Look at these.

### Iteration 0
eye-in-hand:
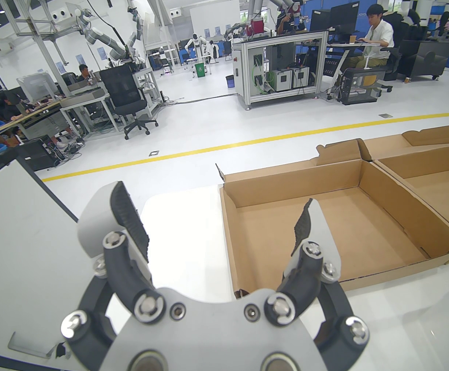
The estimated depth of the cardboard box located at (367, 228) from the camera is 32 cm.
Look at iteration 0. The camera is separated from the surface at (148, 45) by 522 cm.

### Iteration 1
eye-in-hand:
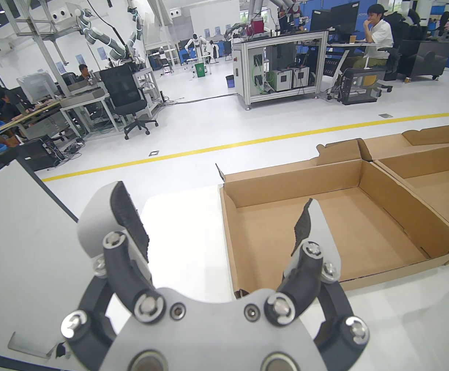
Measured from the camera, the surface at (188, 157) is 207 cm away.
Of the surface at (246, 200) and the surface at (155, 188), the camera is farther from the surface at (155, 188).
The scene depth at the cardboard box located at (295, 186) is 40 cm.

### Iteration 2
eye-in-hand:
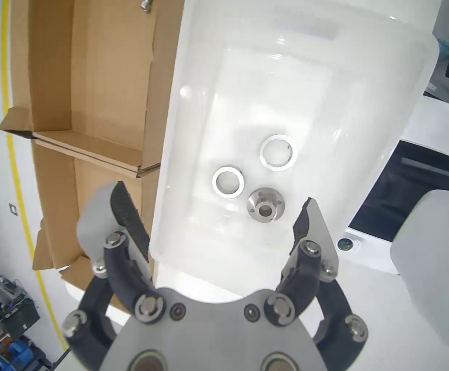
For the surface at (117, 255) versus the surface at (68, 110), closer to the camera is the surface at (117, 255).

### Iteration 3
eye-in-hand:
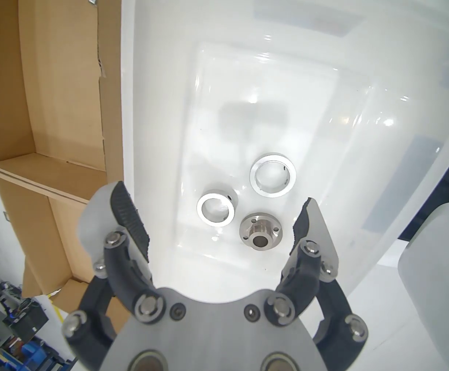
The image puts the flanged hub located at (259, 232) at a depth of 21 cm.

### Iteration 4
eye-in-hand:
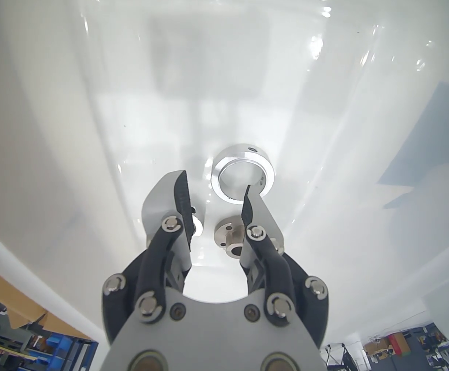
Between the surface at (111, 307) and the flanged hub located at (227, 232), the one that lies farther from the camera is the flanged hub located at (227, 232).
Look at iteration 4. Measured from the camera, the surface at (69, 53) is 10 cm away.
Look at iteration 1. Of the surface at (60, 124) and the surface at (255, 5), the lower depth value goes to the surface at (255, 5).
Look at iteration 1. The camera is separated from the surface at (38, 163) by 247 cm.
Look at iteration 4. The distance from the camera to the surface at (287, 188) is 16 cm.
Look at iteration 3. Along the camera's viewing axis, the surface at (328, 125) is 18 cm out.
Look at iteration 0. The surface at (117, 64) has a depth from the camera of 323 cm.
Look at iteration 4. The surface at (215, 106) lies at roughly 12 cm from the camera.
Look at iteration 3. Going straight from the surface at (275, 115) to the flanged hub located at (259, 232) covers 13 cm.
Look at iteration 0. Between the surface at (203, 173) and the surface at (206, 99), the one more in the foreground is the surface at (203, 173).
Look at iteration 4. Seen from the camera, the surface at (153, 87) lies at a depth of 11 cm.
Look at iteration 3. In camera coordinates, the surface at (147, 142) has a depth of 22 cm.
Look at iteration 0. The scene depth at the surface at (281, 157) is 181 cm.
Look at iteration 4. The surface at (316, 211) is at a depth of 18 cm.
